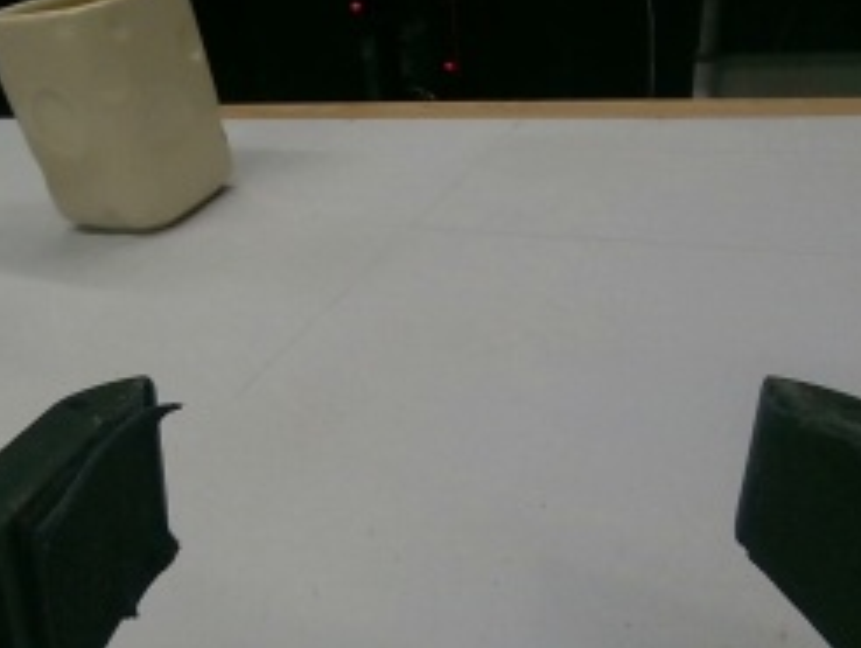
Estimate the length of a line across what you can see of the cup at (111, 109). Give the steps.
Actual size ≈ 9.5 cm
Opposite edges: (26, 134), (211, 81)
Size in the image = sqrt((211 - 26)^2 + (134 - 81)^2) = 192 px
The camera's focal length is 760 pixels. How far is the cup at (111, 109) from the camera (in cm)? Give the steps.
Distance = focal length * actual size / size in the image = 760 * 9.5 / 192 = 37.6 cm
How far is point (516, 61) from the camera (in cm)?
174.0
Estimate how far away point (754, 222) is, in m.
0.303
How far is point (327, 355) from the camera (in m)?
0.273
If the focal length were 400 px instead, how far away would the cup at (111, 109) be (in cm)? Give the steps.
Distance = focal length * actual size / size in the image = 400 * 9.5 / 192 = 19.8 cm
